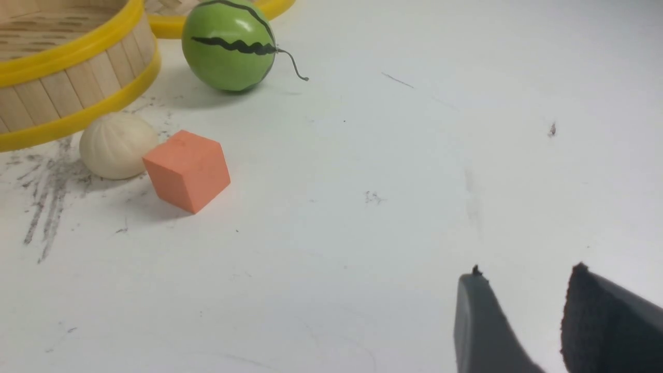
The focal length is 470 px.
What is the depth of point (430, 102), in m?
0.391
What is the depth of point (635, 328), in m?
0.085
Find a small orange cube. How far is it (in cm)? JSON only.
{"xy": [185, 162], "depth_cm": 29.4}
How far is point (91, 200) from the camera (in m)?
0.324
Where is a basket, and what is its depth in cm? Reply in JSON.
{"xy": [81, 60], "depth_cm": 36.0}
